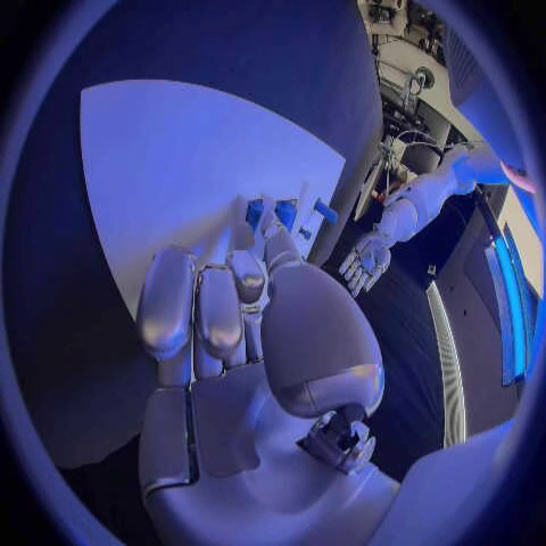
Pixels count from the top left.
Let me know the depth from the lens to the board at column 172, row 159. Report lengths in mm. 74 mm
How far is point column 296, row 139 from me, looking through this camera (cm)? 14.5 cm
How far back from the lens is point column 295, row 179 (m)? 0.183 m
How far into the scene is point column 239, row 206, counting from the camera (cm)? 13.9 cm
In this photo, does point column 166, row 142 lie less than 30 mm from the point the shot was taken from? No
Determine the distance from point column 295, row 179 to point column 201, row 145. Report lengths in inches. 5.1 in
